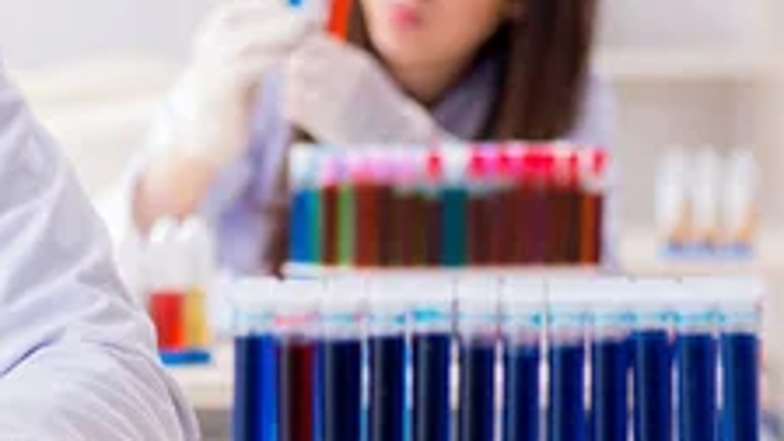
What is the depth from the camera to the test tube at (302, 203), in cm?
349.8
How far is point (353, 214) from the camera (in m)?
3.429
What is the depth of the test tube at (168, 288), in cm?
339.5
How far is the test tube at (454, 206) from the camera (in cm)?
337.6
